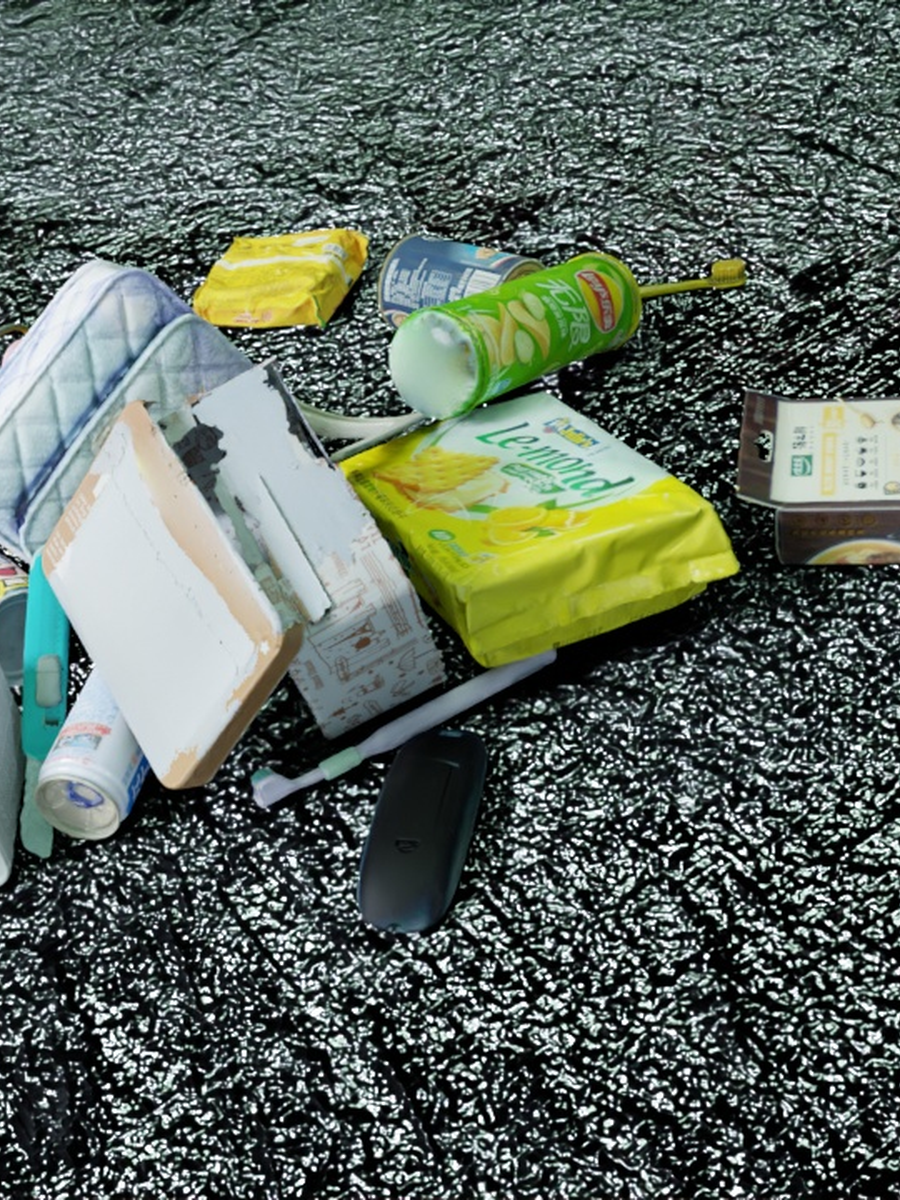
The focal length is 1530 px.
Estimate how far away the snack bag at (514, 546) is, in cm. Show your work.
Edge pixels: (422, 597), (700, 493)
Physical size parallel to the image plane ≈ 17.6 cm
Size in pixels = √((700 - 422)² + (597 - 493)²) = 297 px
Depth = focal length × physical size / size in pixels = 1530 × 17.6 / 297 = 90.7 cm
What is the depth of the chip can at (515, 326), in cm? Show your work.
Edge pixels: (392, 382), (641, 288)
Physical size parallel to the image plane ≈ 17.8 cm
Size in pixels = √((641 - 392)² + (382 - 288)²) = 266 px
Depth = focal length × physical size / size in pixels = 1530 × 17.8 / 266 = 102.4 cm
